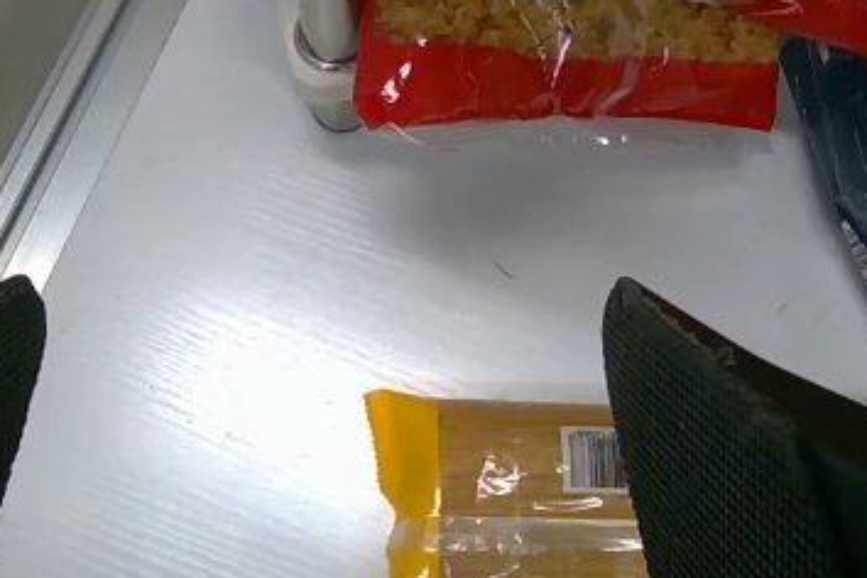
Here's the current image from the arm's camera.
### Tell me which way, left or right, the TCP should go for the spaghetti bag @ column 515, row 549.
Right.

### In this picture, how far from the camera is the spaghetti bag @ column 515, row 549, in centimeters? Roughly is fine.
34 cm.

